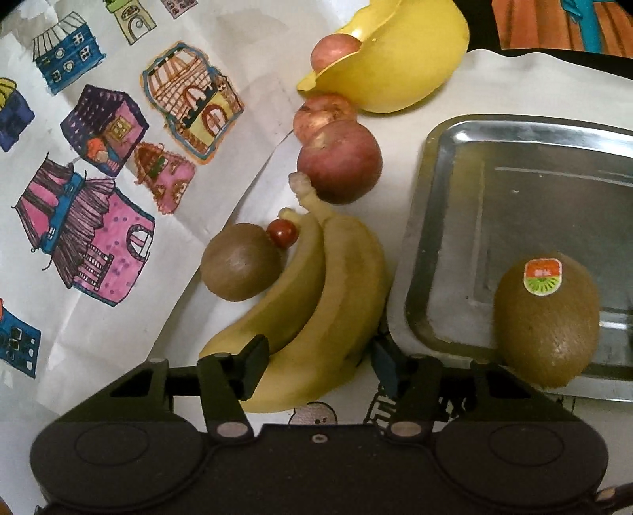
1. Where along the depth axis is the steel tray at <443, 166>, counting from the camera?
20.0 centimeters
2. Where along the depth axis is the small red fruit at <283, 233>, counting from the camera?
22.7 centimeters
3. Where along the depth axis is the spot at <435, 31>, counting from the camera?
17.3 centimeters
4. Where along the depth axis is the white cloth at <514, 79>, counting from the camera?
23.3 centimeters
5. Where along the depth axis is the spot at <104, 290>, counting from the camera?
16.8 centimeters
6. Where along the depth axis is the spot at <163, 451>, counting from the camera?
4.6 centimeters
